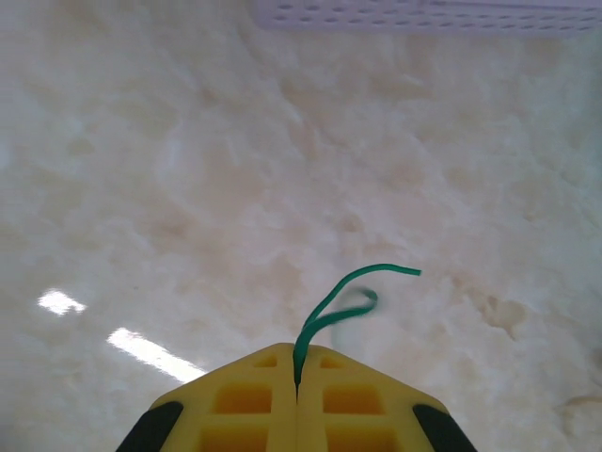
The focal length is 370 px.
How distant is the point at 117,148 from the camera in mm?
216

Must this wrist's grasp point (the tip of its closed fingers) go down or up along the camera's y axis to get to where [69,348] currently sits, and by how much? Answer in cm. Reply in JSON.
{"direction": "down", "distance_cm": 3.8}

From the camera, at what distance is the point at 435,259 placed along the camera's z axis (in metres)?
0.268

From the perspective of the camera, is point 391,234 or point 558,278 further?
point 558,278

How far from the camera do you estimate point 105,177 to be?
0.709 ft

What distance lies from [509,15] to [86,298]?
11.77 inches

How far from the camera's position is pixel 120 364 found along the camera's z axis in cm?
22.9

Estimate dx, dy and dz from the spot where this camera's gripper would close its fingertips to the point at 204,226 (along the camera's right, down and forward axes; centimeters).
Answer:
(-5.7, -3.6, 13.7)

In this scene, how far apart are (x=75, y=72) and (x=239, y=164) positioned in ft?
0.343

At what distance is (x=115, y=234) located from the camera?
220 millimetres

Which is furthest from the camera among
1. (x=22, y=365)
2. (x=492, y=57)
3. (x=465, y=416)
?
(x=465, y=416)

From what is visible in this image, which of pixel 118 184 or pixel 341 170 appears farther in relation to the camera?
pixel 341 170

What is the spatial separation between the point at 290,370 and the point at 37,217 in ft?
0.663

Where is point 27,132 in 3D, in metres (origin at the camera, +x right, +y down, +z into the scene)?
(-0.150, -0.054, 0.205)

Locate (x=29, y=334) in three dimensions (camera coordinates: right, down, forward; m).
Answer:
(-0.156, 0.062, 0.216)

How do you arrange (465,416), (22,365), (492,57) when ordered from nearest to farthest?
(22,365) → (492,57) → (465,416)

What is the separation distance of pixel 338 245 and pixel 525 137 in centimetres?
16.5

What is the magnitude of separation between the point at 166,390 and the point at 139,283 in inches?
2.82

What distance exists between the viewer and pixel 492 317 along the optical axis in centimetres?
28.4

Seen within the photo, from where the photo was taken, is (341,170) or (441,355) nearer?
(341,170)

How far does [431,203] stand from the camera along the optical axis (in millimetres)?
262

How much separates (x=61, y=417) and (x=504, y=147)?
0.348 metres

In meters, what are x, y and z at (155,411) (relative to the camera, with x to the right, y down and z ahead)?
(-0.023, 0.031, 0.062)

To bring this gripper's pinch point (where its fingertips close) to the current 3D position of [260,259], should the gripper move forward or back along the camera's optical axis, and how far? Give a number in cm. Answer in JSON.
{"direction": "forward", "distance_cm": 14.7}

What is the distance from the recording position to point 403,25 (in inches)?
8.84

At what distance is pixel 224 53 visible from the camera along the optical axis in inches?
8.77

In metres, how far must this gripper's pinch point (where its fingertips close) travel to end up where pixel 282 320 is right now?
0.157
